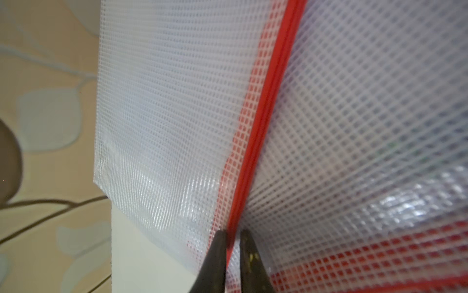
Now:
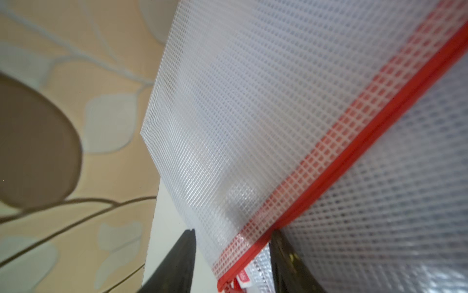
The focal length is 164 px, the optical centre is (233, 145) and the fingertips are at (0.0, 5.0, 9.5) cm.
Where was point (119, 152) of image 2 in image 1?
[67, 150]
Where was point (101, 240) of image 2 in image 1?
[62, 244]
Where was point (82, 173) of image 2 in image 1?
[24, 173]
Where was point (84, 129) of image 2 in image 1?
[19, 127]
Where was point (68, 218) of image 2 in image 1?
[16, 223]
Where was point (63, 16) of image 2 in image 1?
out of view
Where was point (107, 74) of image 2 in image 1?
[38, 68]
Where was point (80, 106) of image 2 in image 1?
[11, 103]
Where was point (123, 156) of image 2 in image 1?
[72, 153]
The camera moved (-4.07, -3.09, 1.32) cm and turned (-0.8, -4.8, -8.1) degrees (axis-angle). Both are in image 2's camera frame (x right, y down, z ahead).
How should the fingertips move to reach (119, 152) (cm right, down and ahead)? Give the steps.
Match in image 1: (67, 150)
Lens distortion: small
With the camera's turn undone = (67, 150) rotated by (0.8, 4.8, 8.1) degrees = (94, 127)
Disparity in x = 94 - 119 = -25 px
Pixels from centre = 94 - 233 = -139 px
Depth = (focal length * move right - pixels from centre * move ahead) / disparity = (164 * (-4.07) - (-139) * 1.32) / (-25) = (-667.48 - (-183.48)) / (-25) = -484 / (-25) = 19.4 cm
Right of the camera = (x - centre x) * depth / focal length = (119 - 233) * 19.4 / 164 = -13.5 cm
Down from the camera = (y - centre y) * depth / focal length = (152 - 145) * 19.4 / 164 = 0.8 cm
Offset = (right, down, depth) - fingertips = (-13.5, 0.8, 19.4) - (0.0, 5.0, 9.5) = (-13.5, -4.2, 9.9) cm
If I closed now, would that point be between the fingertips? no
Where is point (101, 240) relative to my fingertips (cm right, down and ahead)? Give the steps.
Match in image 1: (62, 244)
Lens distortion: small
With the camera's turn undone = (62, 244) rotated by (0.8, 4.8, 8.1) degrees = (79, 211)
Disparity in y = 211 - 240 = -29 px
Pixels from centre = 211 - 145 = 66 px
Depth = (focal length * move down - pixels from centre * move ahead) / disparity = (164 * (-3.09) - 66 * 1.32) / (-29) = (-506.76 - 87.12) / (-29) = -593.88 / (-29) = 20.5 cm
Right of the camera ~ -16.5 cm
Down from the camera ~ 11.2 cm
Offset = (right, down, depth) - fingertips = (-16.5, 11.2, 20.5) - (0.0, 5.0, 9.5) = (-16.5, 6.2, 11.0) cm
If I closed now, would that point be between the fingertips? no
